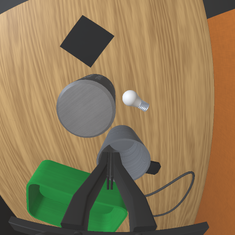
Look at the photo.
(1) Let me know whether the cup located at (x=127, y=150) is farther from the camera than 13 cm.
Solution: yes
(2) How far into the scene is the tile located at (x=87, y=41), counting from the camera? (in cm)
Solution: roughly 25.5 cm
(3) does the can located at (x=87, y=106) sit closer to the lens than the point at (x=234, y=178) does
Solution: yes
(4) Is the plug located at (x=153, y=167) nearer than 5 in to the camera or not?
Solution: no
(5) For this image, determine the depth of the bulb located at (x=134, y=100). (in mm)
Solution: roughly 268 mm
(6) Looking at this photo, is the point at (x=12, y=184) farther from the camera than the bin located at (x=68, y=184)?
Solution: yes
